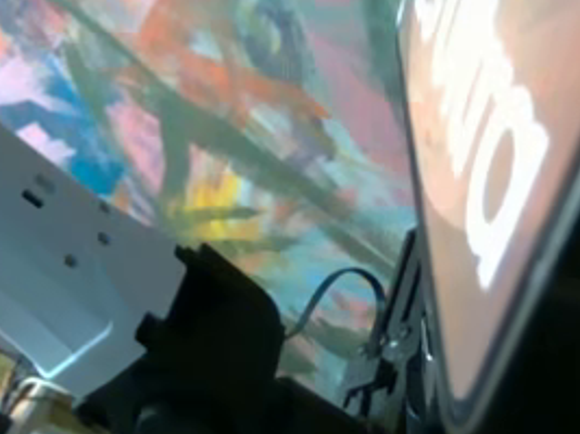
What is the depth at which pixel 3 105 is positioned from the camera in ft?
4.029

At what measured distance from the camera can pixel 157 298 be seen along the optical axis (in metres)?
0.301

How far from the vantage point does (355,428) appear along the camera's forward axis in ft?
1.148

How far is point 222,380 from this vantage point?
0.309 meters

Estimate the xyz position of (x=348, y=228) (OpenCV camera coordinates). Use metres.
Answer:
(0.097, 0.019, 1.127)

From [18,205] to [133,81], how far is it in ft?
2.721

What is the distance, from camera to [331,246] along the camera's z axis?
1177 millimetres

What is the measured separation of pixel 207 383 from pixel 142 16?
76.4 cm

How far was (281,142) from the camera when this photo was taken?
104.6cm

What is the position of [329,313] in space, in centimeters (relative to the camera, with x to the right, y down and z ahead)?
(7.7, 17.9, 131.1)

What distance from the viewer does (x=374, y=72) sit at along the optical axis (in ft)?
2.923

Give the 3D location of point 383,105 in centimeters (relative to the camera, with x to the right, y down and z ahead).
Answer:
(12.5, -14.6, 92.2)

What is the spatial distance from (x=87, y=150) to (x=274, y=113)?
0.385 meters

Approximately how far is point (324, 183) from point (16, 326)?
0.814 meters

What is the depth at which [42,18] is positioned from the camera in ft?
3.457

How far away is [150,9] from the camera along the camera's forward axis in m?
0.962
